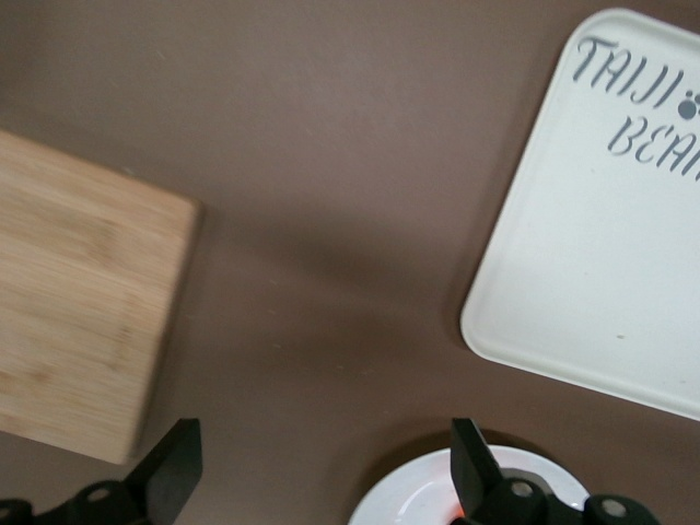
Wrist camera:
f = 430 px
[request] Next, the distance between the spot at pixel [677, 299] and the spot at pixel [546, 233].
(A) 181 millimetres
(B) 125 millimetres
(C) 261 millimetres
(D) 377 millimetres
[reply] (B)
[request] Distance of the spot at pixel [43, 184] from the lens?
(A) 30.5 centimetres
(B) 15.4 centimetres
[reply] (A)
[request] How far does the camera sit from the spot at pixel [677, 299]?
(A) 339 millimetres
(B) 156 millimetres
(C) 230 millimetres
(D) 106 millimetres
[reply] (A)
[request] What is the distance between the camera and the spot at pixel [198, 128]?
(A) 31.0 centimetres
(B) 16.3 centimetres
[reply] (A)
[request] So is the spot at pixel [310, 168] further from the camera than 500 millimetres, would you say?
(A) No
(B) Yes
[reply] (A)
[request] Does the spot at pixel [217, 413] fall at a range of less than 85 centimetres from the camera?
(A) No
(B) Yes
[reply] (B)
